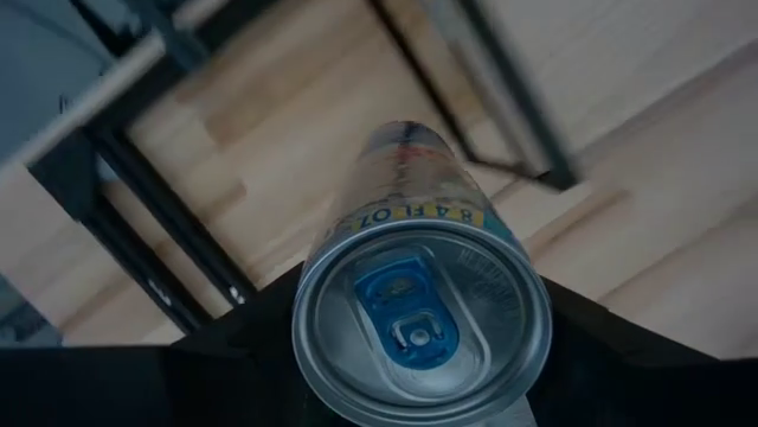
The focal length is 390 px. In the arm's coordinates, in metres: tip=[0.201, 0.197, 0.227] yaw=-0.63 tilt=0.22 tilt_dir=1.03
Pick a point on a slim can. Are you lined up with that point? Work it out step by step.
Slim can: at (417, 301)
Going straight down, the gripper lands at: (416, 284)
Offset right in the picture: about -0.003 m
Offset up in the picture: about 0.007 m (measured in the arm's xy plane; from this camera angle, the point appears below the landing spot)
Picture right, in the arm's axes = (cos(yaw), sin(yaw)) = (cos(-0.63), sin(-0.63)) = (0.808, -0.589)
Picture up, in the arm's axes = (-sin(yaw), cos(yaw)) = (0.589, 0.808)
Move = offset right * picture right + offset up * picture up = -0.003 * (0.808, -0.589) + 0.007 * (0.589, 0.808) = (0.002, 0.007) m
Target = tip + move = (0.201, 0.197) + (0.002, 0.007) = (0.203, 0.204) m
Distance to move = sqrt(0.002^2 + 0.007^2) = 0.007 m
Lined up (within 0.02 m)? 0.007 < 0.02, so yes
